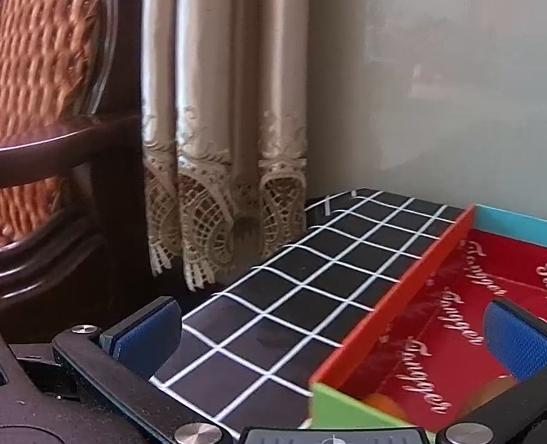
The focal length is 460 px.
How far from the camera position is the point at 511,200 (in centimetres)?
49.2

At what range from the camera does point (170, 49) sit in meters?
0.507

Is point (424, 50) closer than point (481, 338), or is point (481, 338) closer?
point (481, 338)

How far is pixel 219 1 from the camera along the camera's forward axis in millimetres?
478

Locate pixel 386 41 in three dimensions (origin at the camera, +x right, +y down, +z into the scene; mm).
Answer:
(136, -223, 525)

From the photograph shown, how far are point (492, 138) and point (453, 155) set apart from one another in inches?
2.12

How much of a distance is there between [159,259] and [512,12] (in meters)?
0.534

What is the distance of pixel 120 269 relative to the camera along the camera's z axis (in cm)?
67.1

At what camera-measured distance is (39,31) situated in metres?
0.688

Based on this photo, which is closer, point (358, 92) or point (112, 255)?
point (358, 92)

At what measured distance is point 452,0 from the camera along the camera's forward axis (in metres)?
0.459

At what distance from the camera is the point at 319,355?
273 millimetres

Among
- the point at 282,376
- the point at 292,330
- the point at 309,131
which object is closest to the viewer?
the point at 282,376

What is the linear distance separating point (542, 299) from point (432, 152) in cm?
27.3

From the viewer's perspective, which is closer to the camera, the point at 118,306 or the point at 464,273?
the point at 464,273

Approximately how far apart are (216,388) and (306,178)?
38.6 centimetres

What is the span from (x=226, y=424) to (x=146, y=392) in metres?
0.163

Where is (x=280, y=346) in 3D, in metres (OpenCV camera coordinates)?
(0.003, 0.078, 0.281)

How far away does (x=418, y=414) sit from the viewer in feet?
0.721

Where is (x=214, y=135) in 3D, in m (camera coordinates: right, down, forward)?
(-0.070, -0.100, 0.531)

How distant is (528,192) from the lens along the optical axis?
0.476 metres

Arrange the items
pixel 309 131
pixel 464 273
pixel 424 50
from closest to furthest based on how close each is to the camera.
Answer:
pixel 464 273 < pixel 424 50 < pixel 309 131

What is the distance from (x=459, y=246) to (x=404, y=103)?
0.271 metres
